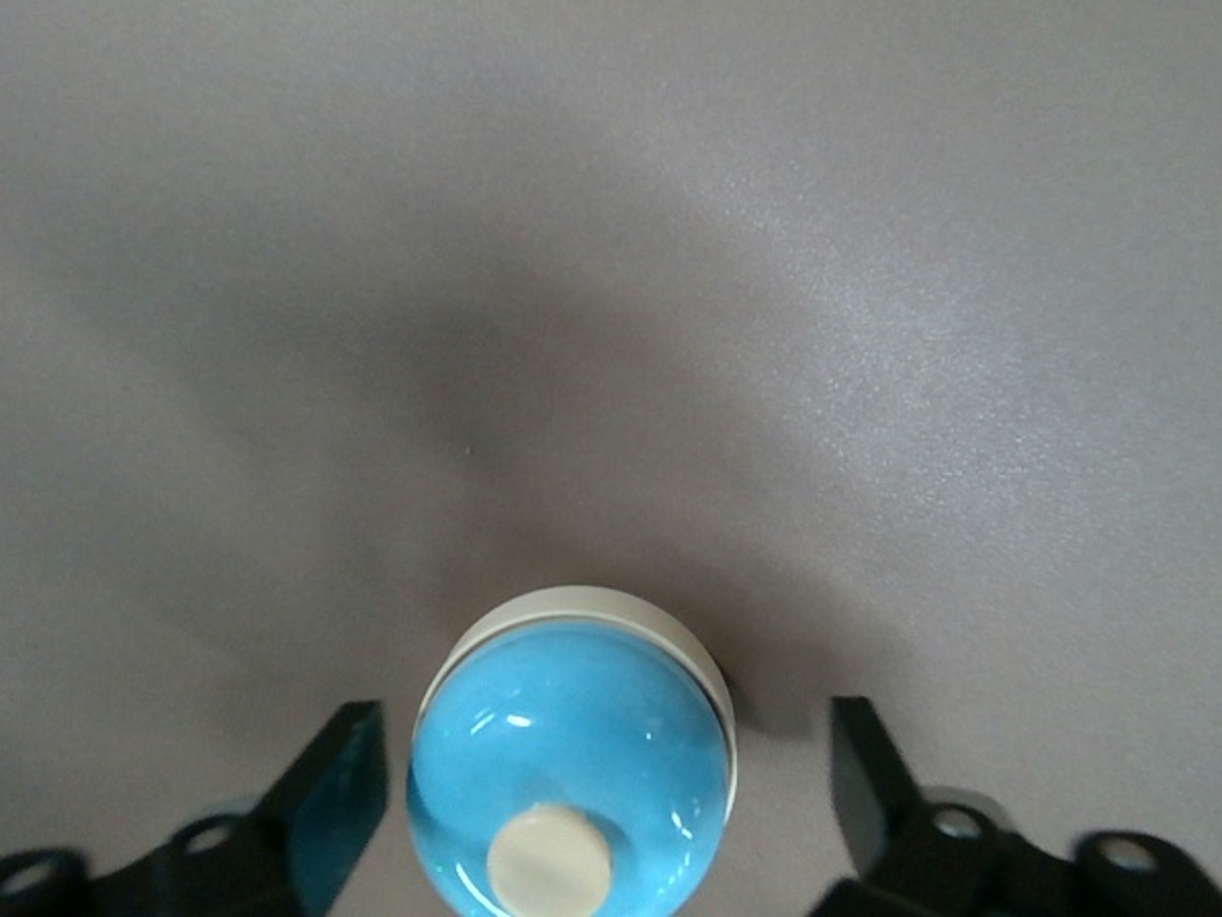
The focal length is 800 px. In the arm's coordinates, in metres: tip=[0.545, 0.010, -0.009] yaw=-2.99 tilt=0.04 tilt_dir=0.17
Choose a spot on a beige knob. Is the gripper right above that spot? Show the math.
Beige knob: pixel (547, 860)
Where the gripper would land: (607, 717)
Offset right in the image ≈ -0.005 m
Offset up in the image ≈ 0.000 m
Image right, in the arm's axes = (cos(yaw), sin(yaw)) = (cos(-2.99), sin(-2.99)) = (-0.989, -0.151)
Image up, in the arm's axes = (-sin(yaw), cos(yaw)) = (0.151, -0.989)
Move = offset right × image right + offset up × image up = -0.005 × (-0.989, -0.151) + 0.000 × (0.151, -0.989) = (0.005, 0.001) m
New position = tip + move = (0.545, 0.010) + (0.005, 0.001) = (0.550, 0.011) m
Length of the move = √(0.005² + 0.001²) = 0.005 m
Lined up (within 0.02 m)? 0.005 < 0.02, so yes
